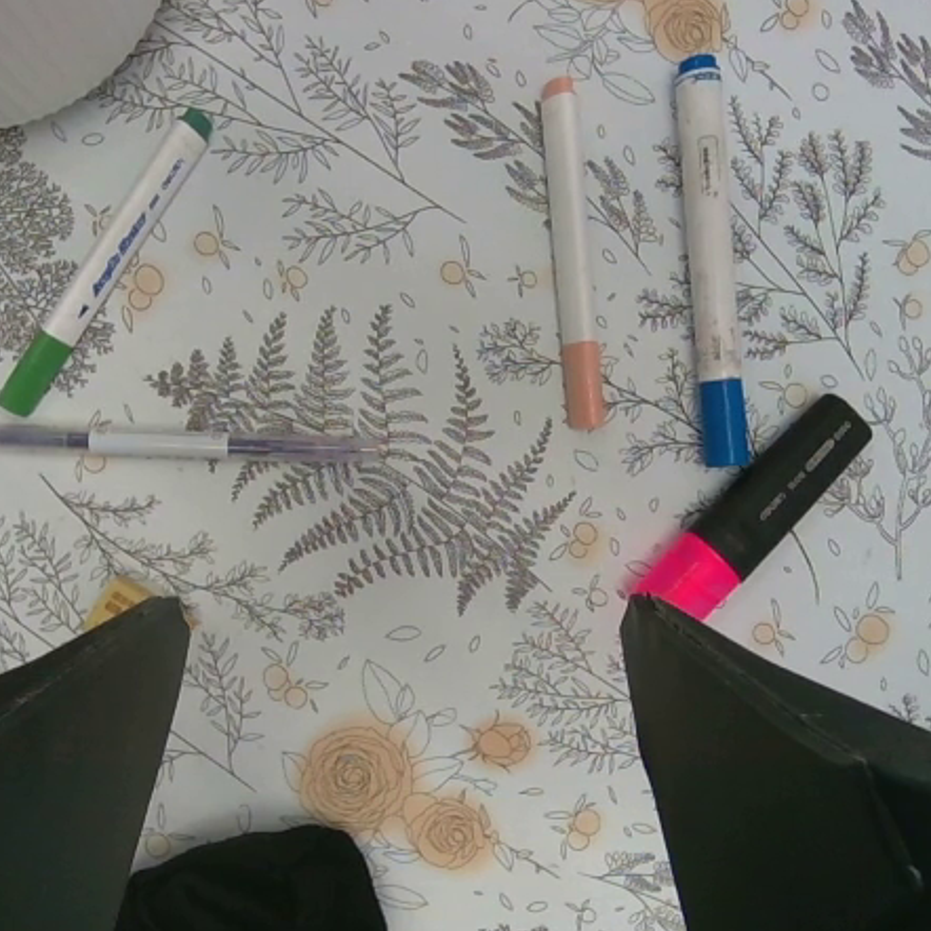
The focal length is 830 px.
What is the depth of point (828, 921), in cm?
7.6
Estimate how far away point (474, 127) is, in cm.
29.4
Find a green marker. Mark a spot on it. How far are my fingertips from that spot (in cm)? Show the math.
Where the fingertips would meet: pixel (401, 615), depth ≈ 14.9 cm
Green marker: pixel (182, 150), depth ≈ 28.1 cm
Ahead = object depth − fingertip depth = 28.1 − 14.9 = 13.2 cm
Right of the fingertips ≈ -7.6 cm
Down from the fingertips ≈ -14.1 cm
Distance = √(ahead² + right² + down²) = √(13.2² + (-7.6)² + (-14.1)²) = 20.8 cm
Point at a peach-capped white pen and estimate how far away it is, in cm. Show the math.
Position in the image: (565, 161)
Opposite edges: (557, 79), (587, 427)
Span in pixels = √((587 − 557)² + (427 − 79)²) = 349 px
Actual span ≈ 12.1 cm
Distance from the camera = focal length × actual span ÷ span in pixels = 830 × 12.1 ÷ 349 = 28.8 cm
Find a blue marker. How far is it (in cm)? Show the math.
Position in the image: (700, 110)
Opposite edges: (696, 58), (727, 467)
Span in pixels = √((727 − 696)² + (467 − 58)²) = 410 px
Actual span ≈ 14.2 cm
Distance from the camera = focal length × actual span ÷ span in pixels = 830 × 14.2 ÷ 410 = 28.7 cm
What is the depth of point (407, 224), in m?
0.29
